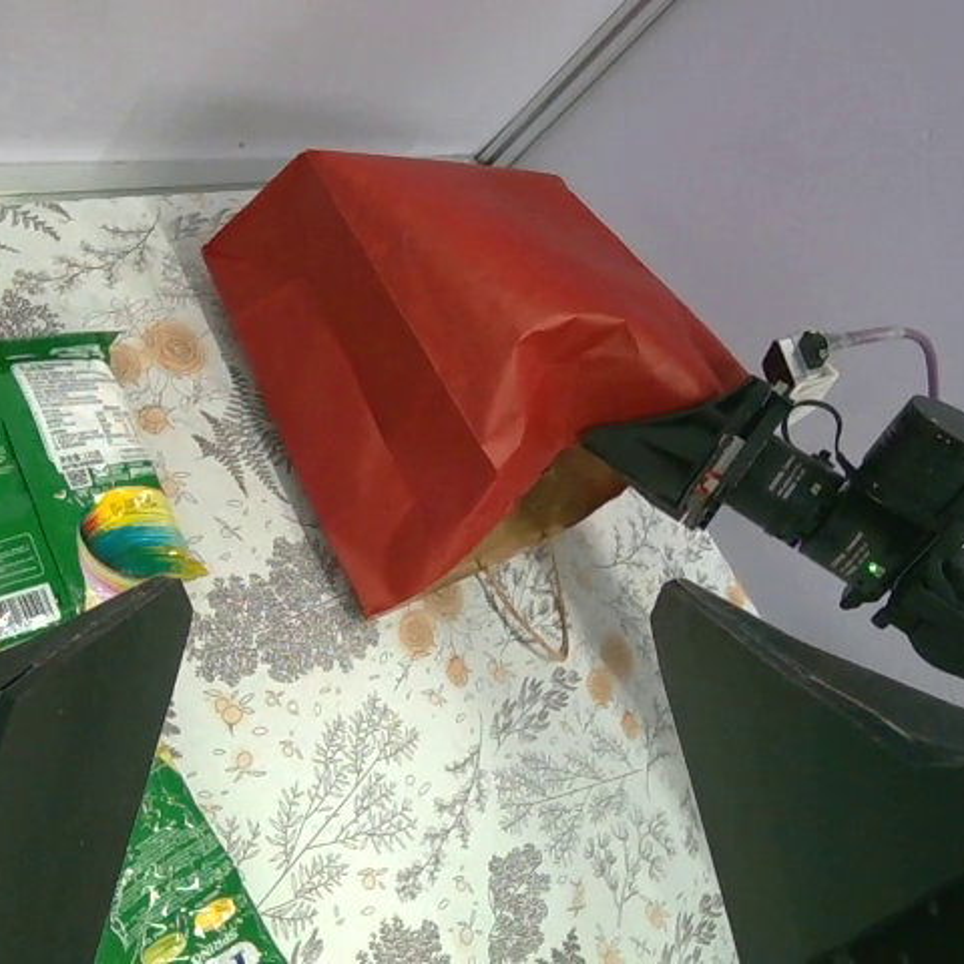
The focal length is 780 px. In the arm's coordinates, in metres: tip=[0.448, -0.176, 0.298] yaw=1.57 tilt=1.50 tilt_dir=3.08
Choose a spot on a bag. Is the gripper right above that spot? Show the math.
Bag: at (438, 316)
Going straight down, the gripper lands at: (23, 828)
Offset right in the image ≈ 0.118 m
Offset up in the image ≈ 0.271 m
Image right, in the arm's axes = (cos(yaw), sin(yaw)) = (cos(1.57), sin(1.57)) = (0.001, 1.000)
Image up, in the arm's axes = (-sin(yaw), cos(yaw)) = (-1.000, 0.001)
Move = offset right · image right + offset up · image up = 0.118 · (0.001, 1.000) + 0.271 · (-1.000, 0.001) = (-0.271, 0.118) m
New position = tip + move = (0.448, -0.176) + (-0.271, 0.118) = (0.177, -0.058) m
Length of the move = √((-0.271)² + 0.118²) = 0.296 m
Lined up (within 0.02 m)? 0.296 ≥ 0.02, so no
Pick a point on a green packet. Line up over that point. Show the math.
Green packet: at (23, 507)
Going straight down, the gripper lands at: (23, 828)
Offset right in the image ≈ -0.044 m
Offset up in the image ≈ 0.132 m
Image right, in the arm's axes = (cos(yaw), sin(yaw)) = (cos(1.57), sin(1.57)) = (0.001, 1.000)
Image up, in the arm's axes = (-sin(yaw), cos(yaw)) = (-1.000, 0.001)
Move = offset right · image right + offset up · image up = -0.044 · (0.001, 1.000) + 0.132 · (-1.000, 0.001) = (-0.132, -0.044) m
New position = tip + move = (0.448, -0.176) + (-0.132, -0.044) = (0.316, -0.220) m
Length of the move = √((-0.132)² + (-0.044)²) = 0.139 m
Lined up to begin with (within 0.02 m)? 0.139 ≥ 0.02, so no
